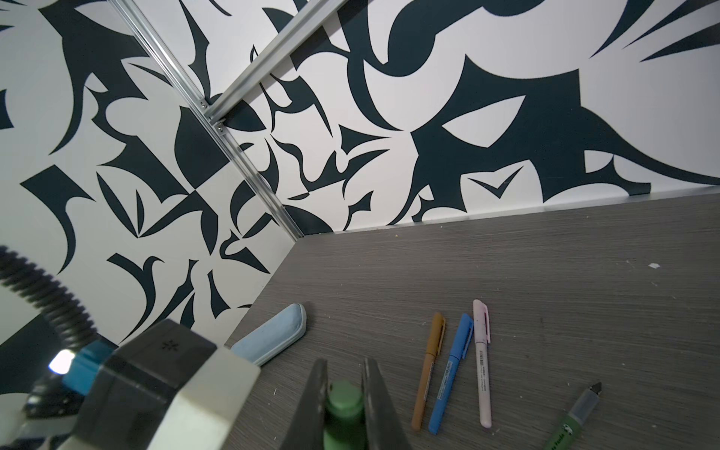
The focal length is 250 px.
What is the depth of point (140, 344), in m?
0.087
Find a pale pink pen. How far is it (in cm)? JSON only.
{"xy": [481, 316], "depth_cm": 31.4}
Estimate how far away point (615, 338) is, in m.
0.243
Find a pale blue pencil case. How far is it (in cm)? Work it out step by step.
Location: (273, 336)
Opposite edges: (264, 323), (282, 350)
Span in pixels = sqrt((282 - 264)^2 + (350 - 323)^2) = 32 px
Physical span: about 5.7 cm
Distance from the camera = focal length * physical span / span in pixels = 250 * 5.7 / 32 = 44.5 cm
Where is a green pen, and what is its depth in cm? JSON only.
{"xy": [563, 436], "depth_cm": 21.6}
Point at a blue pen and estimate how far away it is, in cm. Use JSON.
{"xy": [463, 335], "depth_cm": 30.9}
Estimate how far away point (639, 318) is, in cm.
24.5
